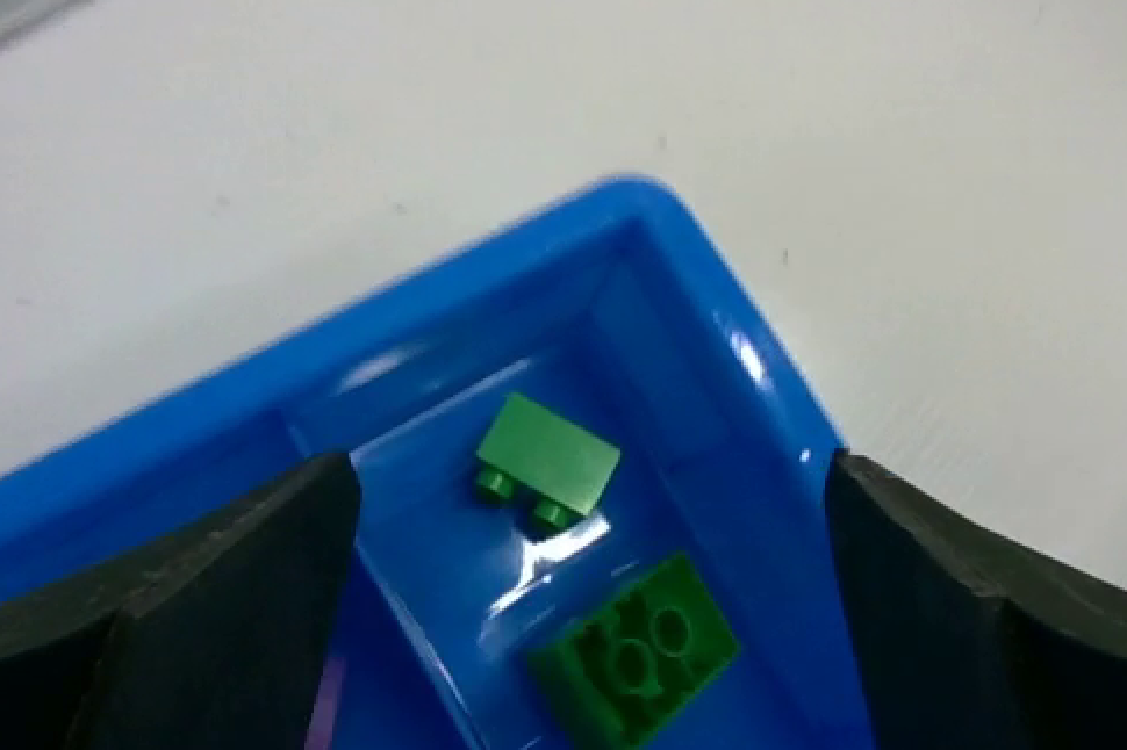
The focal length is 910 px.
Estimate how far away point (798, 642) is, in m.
0.237
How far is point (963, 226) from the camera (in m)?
0.298
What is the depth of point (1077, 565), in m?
0.275
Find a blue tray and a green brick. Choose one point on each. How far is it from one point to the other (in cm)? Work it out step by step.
Blue tray: at (603, 307), depth ≈ 23.7 cm
Green brick: at (628, 662), depth ≈ 22.2 cm
Offset across the image ≈ 8.8 cm
Depth offset = 23.7 - 22.2 = 1.5 cm
Total distance = √(offset across the image² + depth offset²) = √(8.8² + 1.5²) = 8.9 cm
